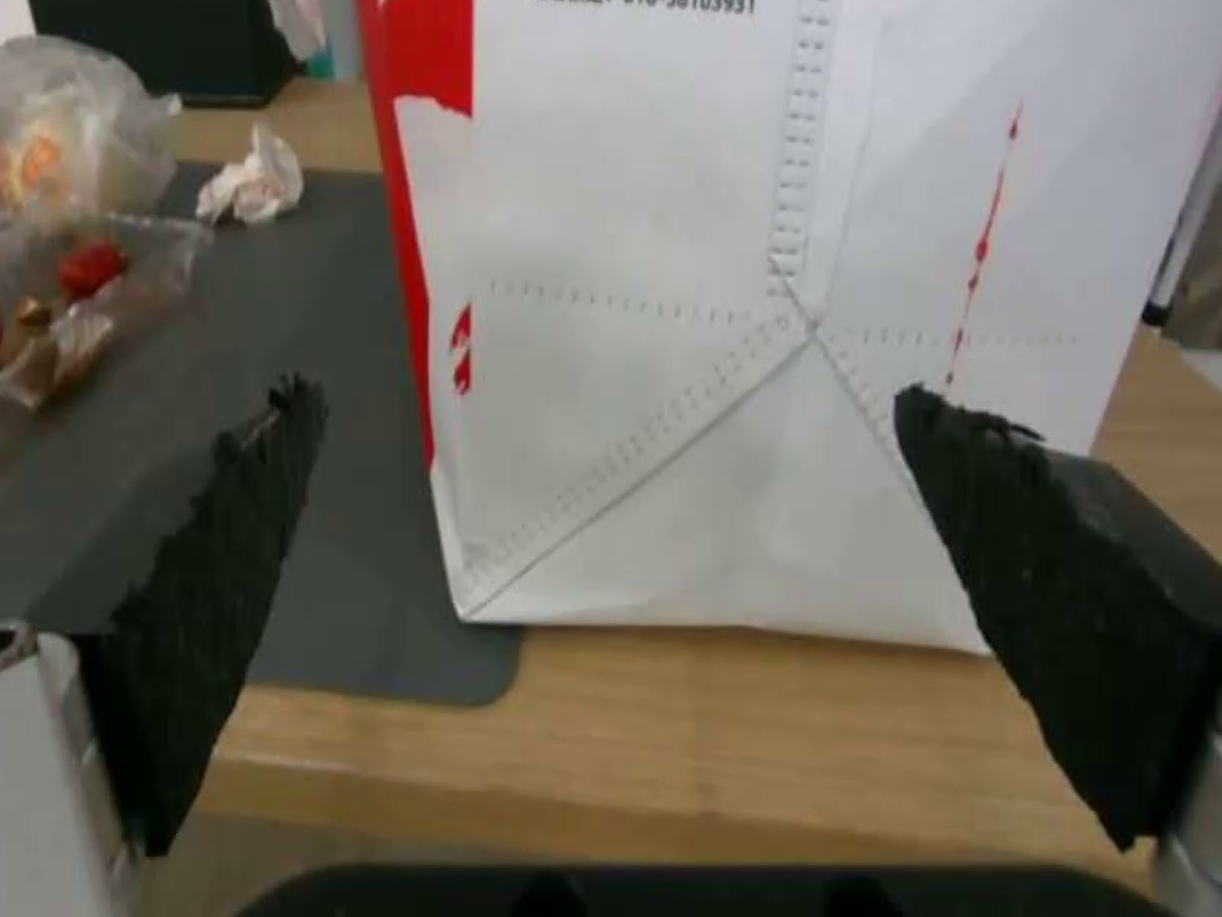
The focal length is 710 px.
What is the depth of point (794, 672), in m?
0.247
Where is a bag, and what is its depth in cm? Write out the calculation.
Pixel: (758, 247)
Edge pixels: (407, 271), (1157, 271)
Size in pixels = 1157 - 407 = 750 px
Actual size ≈ 22.0 cm
Distance = focal length * actual size / size in pixels = 710 * 22.0 / 750 = 20.8 cm
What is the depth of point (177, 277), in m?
0.422
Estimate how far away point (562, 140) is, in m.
0.194
